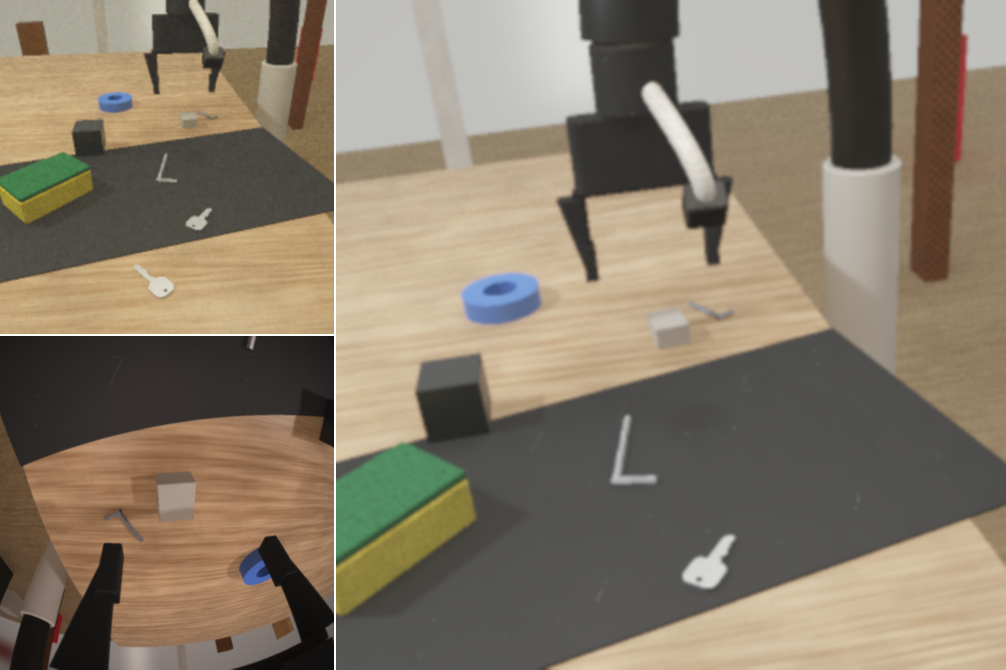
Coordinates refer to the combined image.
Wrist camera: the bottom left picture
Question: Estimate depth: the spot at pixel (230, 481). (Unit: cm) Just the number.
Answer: 15.1

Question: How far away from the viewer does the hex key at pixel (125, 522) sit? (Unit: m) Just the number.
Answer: 0.157

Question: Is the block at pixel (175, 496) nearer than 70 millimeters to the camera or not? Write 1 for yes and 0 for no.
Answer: 0

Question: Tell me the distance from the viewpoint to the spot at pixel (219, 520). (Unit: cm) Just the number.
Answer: 17.5

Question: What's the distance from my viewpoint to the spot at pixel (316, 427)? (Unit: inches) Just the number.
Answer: 5.0

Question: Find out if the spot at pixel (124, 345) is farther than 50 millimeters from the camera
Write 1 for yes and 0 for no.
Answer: 1

